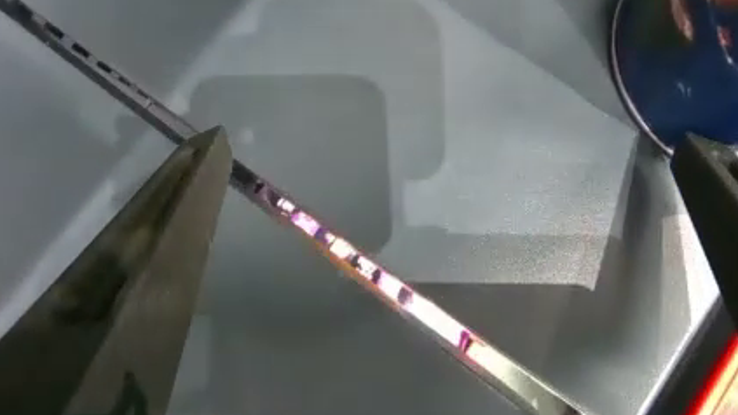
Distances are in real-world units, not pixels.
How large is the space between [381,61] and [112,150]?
7.1 cm

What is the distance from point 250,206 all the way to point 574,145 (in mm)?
79

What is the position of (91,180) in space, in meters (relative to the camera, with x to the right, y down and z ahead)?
(-0.069, -0.007, 0.149)

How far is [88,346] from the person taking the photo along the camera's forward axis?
3.00 inches

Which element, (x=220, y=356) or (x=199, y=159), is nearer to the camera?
(x=199, y=159)

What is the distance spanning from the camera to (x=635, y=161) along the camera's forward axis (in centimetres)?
13.2

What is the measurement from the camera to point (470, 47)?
0.466ft

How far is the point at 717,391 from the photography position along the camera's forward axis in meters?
0.124

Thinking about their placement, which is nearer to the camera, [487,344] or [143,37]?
[487,344]

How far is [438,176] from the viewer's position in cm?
13.8

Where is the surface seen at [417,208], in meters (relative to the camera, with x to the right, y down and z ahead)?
(0.012, 0.000, 0.137)

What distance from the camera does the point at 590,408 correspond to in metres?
0.125

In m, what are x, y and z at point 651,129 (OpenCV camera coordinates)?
(0.067, -0.018, 0.132)

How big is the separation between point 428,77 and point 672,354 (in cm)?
8.5

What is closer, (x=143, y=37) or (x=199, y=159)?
(x=199, y=159)

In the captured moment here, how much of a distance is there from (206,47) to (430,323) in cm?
9.0

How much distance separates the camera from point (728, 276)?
10.2 cm

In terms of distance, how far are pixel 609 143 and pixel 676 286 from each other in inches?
1.41

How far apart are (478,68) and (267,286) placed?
0.241 feet

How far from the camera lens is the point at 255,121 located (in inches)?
5.74

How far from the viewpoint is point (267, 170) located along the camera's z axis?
144 mm
